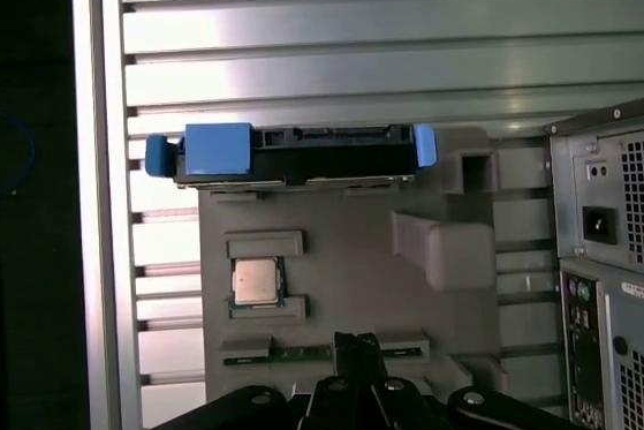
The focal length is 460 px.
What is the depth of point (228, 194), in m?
0.32
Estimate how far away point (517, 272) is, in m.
0.35
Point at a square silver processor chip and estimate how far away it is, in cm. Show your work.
Location: (256, 278)
Endpoints: (233, 281), (279, 281)
Size in pixels = 279 - 233 = 46 px
Actual size ~ 3.3 cm
Distance = focal length * actual size / size in pixels = 460 * 3.3 / 46 = 33.0 cm
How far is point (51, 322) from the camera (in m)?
1.14
